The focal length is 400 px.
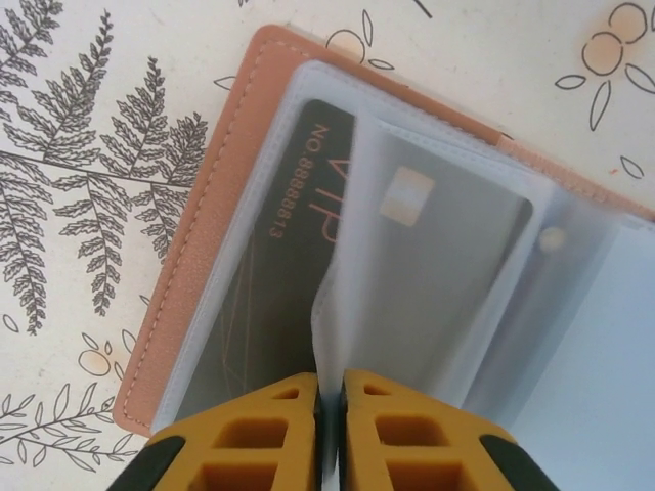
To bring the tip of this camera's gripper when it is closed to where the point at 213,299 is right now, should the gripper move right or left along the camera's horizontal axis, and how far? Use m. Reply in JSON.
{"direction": "left", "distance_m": 0.029}

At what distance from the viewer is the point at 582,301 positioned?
4.06 inches

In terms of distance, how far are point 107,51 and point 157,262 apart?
48mm

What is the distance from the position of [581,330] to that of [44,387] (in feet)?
0.461

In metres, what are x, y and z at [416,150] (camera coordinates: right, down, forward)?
(0.020, -0.022, 0.093)

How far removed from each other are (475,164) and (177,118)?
69 mm

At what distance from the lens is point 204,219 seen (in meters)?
0.095

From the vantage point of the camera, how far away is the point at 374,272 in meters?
0.098

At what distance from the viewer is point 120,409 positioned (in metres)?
0.105

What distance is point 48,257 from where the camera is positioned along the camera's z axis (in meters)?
0.097

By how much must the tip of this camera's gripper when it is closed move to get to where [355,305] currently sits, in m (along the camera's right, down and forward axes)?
(0.006, -0.019, 0.006)

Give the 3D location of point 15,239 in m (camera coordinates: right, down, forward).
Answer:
(-0.075, -0.001, 0.096)

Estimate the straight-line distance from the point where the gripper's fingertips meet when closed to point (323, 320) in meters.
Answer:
0.017

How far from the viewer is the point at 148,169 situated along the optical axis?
0.306 feet

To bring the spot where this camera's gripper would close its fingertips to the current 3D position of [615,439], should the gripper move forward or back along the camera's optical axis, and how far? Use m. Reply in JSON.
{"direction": "forward", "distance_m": 0.018}

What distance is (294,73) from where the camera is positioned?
3.52 inches

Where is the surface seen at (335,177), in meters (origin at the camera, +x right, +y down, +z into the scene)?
(0.002, -0.015, 0.093)

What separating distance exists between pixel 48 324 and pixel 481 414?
0.379 feet

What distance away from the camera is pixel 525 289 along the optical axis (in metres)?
0.102

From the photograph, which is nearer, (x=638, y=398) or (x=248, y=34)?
(x=248, y=34)

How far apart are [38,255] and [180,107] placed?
0.164ft

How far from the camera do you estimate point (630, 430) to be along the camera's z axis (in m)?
0.111

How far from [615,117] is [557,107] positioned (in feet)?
0.047
